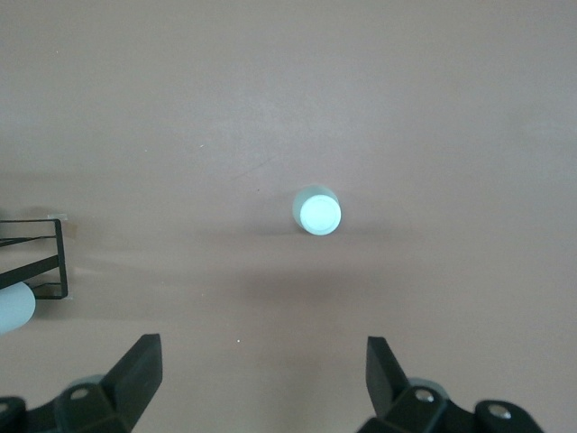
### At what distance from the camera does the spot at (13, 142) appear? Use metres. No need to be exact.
0.54 metres.

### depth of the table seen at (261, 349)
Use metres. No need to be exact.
0.59 metres.

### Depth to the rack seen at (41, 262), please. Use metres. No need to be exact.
0.53 metres.

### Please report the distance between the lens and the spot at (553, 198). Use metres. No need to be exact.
0.56 metres.

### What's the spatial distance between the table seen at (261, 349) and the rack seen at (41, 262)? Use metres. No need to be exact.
0.37 metres.

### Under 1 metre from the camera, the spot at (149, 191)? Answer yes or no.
Yes.

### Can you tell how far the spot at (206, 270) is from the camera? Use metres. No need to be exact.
0.57 metres.

